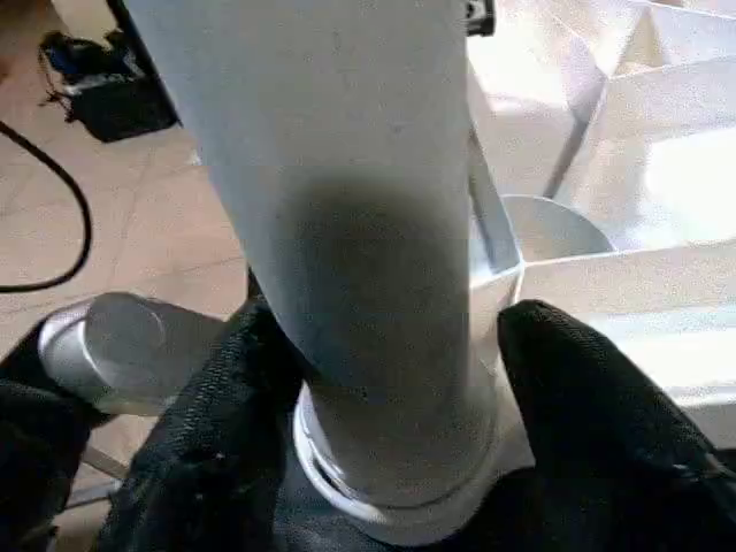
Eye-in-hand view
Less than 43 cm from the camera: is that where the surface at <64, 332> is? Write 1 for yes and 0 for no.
1

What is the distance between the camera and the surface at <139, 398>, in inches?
Close to 13.6 in.

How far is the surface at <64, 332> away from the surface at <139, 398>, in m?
0.072 m or so.

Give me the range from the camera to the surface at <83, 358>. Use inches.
Depth: 12.7 in.

